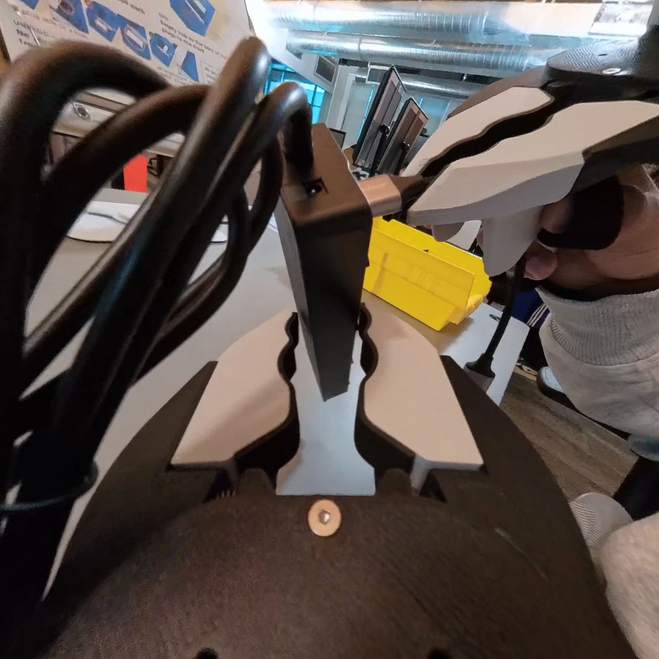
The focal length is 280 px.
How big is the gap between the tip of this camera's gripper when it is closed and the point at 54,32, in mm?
387

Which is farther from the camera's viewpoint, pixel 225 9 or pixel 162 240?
pixel 225 9

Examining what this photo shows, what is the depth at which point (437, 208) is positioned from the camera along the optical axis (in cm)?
10.1

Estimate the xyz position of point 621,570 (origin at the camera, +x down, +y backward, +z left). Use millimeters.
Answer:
(149, -170, -179)

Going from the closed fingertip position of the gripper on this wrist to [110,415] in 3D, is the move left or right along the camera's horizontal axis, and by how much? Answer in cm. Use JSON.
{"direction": "left", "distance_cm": 3.8}

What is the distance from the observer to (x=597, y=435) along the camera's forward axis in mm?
1688

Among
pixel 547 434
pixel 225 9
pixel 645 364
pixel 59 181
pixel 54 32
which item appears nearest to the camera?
pixel 59 181

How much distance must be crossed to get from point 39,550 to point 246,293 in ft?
1.089

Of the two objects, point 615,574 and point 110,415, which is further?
point 615,574

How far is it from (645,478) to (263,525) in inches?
17.97

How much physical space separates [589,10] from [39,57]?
17.538 ft

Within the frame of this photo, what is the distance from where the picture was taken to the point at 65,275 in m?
0.279

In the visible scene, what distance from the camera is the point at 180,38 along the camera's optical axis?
34.0 centimetres

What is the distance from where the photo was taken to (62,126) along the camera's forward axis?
0.904ft

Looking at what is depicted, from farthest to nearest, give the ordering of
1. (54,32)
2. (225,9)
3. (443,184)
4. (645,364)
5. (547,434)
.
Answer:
(547,434) → (225,9) → (54,32) → (645,364) → (443,184)

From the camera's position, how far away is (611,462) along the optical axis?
1.493 m

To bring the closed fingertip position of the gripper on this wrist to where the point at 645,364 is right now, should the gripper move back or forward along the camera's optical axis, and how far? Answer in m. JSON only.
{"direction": "forward", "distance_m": 0.054}

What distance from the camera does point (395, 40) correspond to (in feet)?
15.510

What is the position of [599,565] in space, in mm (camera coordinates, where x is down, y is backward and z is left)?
(165, -194, -189)

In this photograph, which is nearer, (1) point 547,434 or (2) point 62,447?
(2) point 62,447

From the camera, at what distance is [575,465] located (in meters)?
1.396

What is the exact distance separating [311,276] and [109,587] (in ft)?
0.249

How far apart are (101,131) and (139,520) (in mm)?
66

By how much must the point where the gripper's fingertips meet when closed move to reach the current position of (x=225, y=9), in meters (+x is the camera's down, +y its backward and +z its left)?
(-0.434, -0.237, 0.143)

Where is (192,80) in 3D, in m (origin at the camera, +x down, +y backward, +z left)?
(-0.322, -0.357, 0.176)

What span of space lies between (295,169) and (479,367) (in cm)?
19.2

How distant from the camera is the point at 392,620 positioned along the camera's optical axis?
3.9cm
